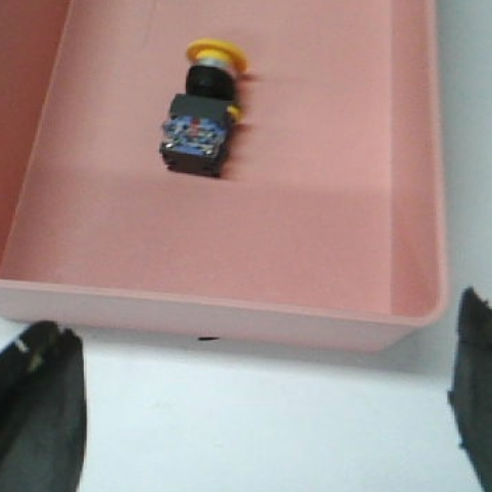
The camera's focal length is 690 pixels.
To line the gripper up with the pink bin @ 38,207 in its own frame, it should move 13.0 centimetres left and 8.8 centimetres down.
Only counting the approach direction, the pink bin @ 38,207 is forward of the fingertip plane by 27.5 centimetres.
